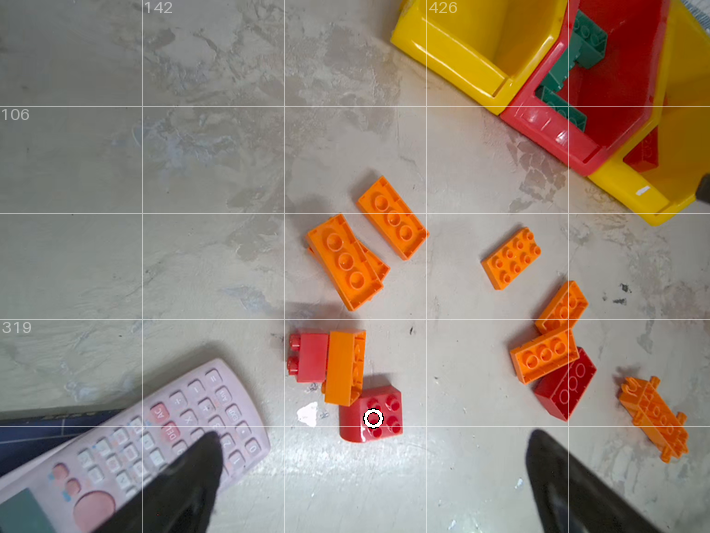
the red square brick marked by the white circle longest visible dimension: 5.1 cm
